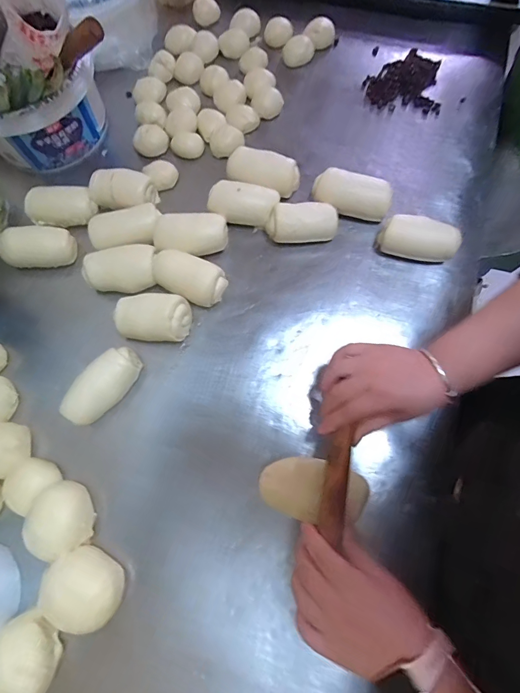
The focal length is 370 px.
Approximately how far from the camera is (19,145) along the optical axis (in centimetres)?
53.4

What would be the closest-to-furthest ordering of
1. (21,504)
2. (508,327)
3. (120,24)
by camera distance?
1. (508,327)
2. (21,504)
3. (120,24)

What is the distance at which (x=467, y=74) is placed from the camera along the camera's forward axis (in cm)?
59.5

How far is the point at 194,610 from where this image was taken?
0.40m

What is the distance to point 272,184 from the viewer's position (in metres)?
0.55

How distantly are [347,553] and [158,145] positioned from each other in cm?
60.6

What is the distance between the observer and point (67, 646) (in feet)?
1.28

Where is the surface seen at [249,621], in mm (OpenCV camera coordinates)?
(-11, 293, 399)

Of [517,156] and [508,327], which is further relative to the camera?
[517,156]

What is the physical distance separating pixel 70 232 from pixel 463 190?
0.57 metres

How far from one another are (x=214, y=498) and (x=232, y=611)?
11.6 centimetres

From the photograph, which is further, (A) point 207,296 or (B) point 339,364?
(A) point 207,296

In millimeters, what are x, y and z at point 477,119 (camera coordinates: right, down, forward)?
(339, -353, 583)

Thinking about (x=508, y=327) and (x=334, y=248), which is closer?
(x=508, y=327)

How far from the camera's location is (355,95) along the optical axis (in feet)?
1.97

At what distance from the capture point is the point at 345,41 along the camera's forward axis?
0.63m

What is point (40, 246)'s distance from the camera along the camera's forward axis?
50.8cm

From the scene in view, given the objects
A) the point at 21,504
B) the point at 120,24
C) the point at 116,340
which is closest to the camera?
the point at 21,504

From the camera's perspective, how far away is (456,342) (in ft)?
1.21

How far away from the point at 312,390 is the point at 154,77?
1.874 feet

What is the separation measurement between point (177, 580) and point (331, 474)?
8.29 inches

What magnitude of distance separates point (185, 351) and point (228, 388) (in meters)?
0.07

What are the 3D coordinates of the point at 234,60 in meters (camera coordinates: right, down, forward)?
(-0.044, -0.482, 0.630)
